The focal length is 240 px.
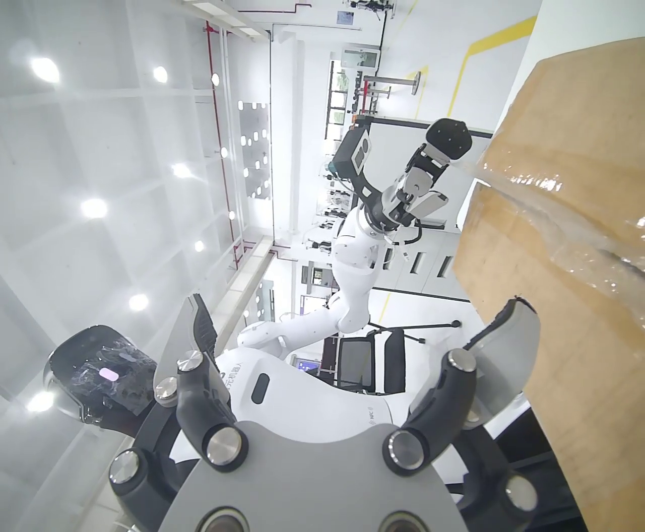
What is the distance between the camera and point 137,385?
18.85 inches

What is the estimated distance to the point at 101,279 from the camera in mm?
3107

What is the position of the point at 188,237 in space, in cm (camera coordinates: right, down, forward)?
(-228.2, -56.9, 432.3)

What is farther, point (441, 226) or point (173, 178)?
point (173, 178)

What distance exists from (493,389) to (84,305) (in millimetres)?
4151

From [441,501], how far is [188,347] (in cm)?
9.0

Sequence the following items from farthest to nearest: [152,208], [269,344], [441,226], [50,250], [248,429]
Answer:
[152,208] → [50,250] → [441,226] → [269,344] → [248,429]

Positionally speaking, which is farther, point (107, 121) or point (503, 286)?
point (107, 121)

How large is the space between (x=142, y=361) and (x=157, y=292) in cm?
409.0

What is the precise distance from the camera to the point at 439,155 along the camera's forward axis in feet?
1.054

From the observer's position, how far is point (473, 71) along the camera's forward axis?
6.148 feet

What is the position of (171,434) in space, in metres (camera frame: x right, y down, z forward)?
(-0.048, 0.054, 0.081)

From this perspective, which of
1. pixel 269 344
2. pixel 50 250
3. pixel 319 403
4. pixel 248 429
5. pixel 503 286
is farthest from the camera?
pixel 50 250

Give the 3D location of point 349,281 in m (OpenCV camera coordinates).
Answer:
(0.068, 0.027, 0.530)

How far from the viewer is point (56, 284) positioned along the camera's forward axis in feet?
8.621

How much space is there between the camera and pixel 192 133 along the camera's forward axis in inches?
156.36

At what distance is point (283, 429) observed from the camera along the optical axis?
408mm

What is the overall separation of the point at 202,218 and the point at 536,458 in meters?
5.013

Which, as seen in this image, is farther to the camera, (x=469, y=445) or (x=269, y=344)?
(x=269, y=344)

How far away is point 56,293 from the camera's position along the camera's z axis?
2648mm

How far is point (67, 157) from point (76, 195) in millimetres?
417

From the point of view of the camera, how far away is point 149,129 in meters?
3.303

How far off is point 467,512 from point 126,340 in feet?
2.236
